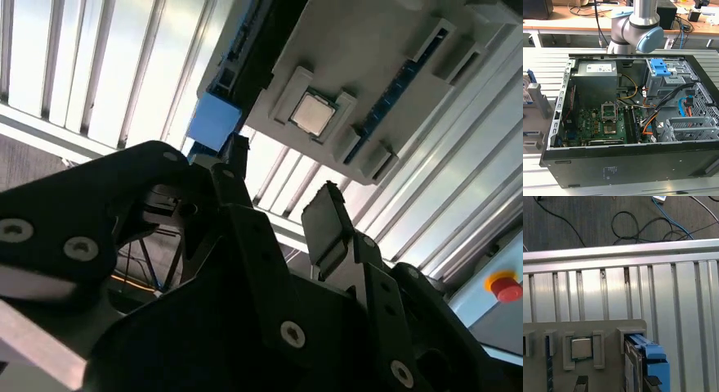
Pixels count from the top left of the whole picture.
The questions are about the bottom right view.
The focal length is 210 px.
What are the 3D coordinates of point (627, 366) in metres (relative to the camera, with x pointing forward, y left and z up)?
(0.274, -0.008, -0.099)

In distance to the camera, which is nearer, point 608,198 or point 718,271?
point 718,271

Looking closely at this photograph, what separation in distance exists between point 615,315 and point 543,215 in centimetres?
108.5

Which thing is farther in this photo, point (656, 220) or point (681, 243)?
point (656, 220)

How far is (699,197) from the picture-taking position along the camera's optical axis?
51.17 inches

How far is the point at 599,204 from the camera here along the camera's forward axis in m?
1.228

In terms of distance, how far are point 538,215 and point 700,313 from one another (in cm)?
115.2

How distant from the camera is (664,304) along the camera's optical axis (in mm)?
351

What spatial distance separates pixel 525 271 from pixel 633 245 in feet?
0.609

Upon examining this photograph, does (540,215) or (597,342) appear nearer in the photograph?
(597,342)

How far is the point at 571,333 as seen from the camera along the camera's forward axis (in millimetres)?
311

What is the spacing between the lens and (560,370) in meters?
0.315

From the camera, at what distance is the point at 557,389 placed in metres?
0.311

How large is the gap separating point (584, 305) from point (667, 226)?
42.22 inches

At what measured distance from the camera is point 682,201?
128.2cm

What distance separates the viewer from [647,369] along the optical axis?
18.0 centimetres

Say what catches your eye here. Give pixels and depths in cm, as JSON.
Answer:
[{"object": "upright disk", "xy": [649, 360], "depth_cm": 18.3}]

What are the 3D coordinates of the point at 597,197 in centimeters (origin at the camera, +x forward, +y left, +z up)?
(122.9, 13.9, 57.2)
